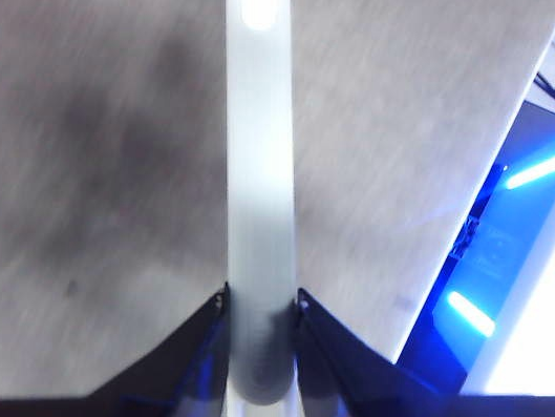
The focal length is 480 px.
sensor-to-handle at pixel column 259, row 166 distance: 12 centimeters
the point at column 168, row 34 depth: 23 centimeters
farthest of the point at column 527, row 402 and the point at column 210, row 226: the point at column 210, row 226
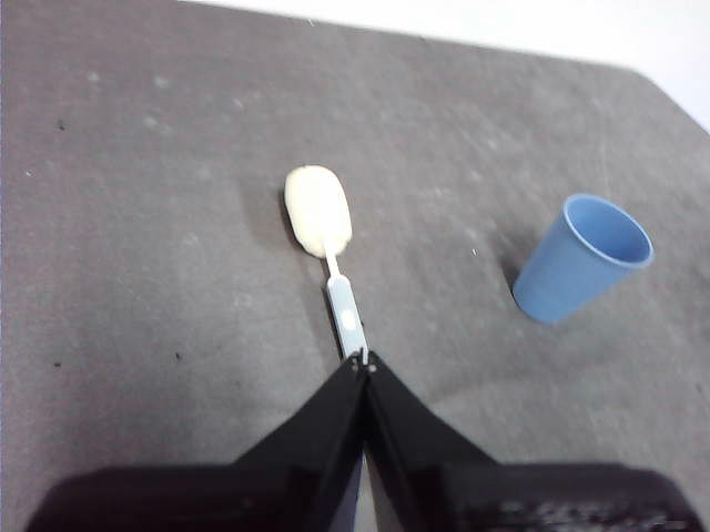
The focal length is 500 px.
sensor-to-point at column 28, row 194 distance: 39 centimeters
the brush at pixel column 325, row 238 depth: 43 centimeters
farthest of the point at column 62, row 449 and the point at column 272, row 319: the point at column 272, row 319
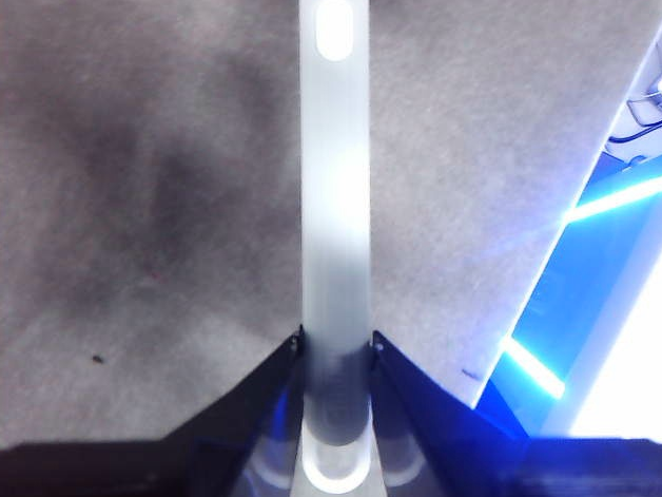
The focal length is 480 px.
sensor-to-worktop at pixel column 130, row 175 distance: 21 centimeters
the grey handle at pixel column 335, row 207 depth: 12 centimeters
farthest of the point at column 366, row 42 and the point at column 572, row 171: the point at column 572, row 171
